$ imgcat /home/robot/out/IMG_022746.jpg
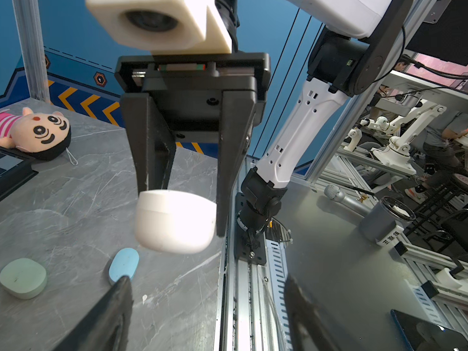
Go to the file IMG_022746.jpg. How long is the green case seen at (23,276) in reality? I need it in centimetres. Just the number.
6.2

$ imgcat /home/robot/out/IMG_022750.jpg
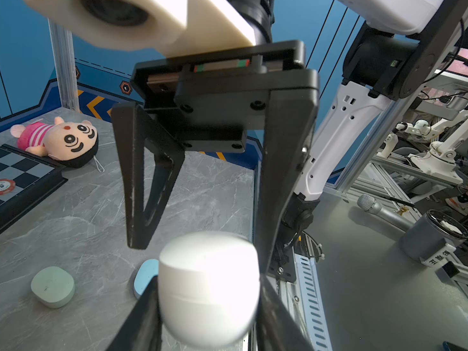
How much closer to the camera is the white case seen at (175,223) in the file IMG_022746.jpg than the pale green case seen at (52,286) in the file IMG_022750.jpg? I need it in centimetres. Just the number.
21.3

